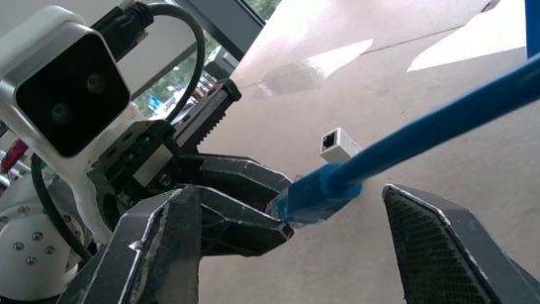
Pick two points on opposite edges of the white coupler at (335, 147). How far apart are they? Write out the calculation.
Actual span ≈ 2.5 cm
Opposite edges: (324, 159), (348, 136)
Span in the image = √((348 - 324)² + (159 - 136)²) = 33 px
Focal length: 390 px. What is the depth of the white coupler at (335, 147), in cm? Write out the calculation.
Distance = focal length · actual span / span in the image = 390 · 2.5 / 33 = 29.5 cm
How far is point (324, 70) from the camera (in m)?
0.42
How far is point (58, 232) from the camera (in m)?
0.23
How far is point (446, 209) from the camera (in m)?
0.08
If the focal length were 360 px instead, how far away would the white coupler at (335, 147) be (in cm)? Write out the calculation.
Distance = focal length · actual span / span in the image = 360 · 2.5 / 33 = 27.3 cm
